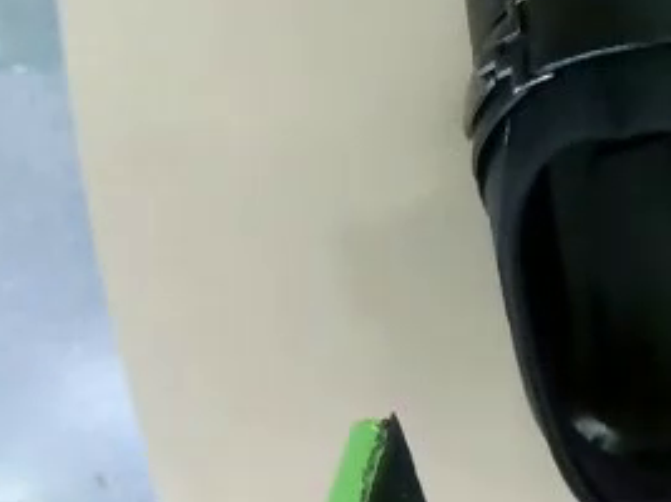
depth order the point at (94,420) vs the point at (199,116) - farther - the point at (94,420)
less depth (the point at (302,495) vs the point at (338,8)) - the point at (338,8)
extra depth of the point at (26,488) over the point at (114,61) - 151.6 cm
